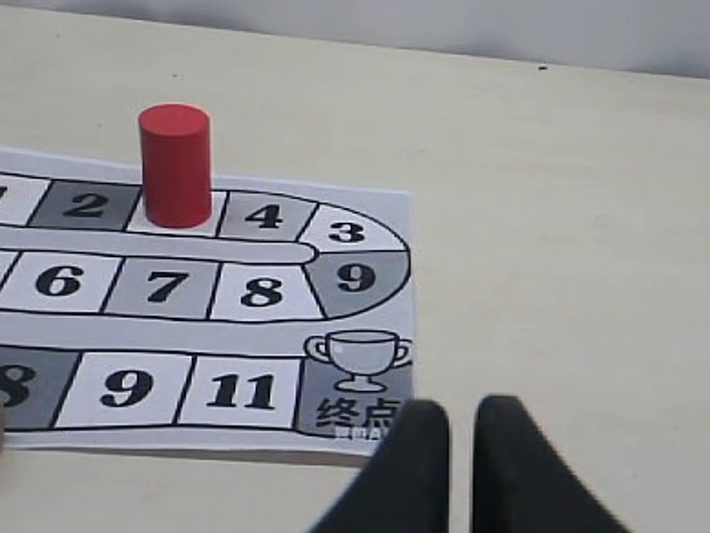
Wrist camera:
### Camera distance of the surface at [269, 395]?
Around 0.383 metres.

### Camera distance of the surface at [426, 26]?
Around 0.695 metres.

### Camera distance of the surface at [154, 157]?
Around 0.460 metres.

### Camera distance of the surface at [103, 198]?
Around 0.494 metres.

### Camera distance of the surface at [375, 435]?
Around 0.369 metres.

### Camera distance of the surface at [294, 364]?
Around 0.400 metres.

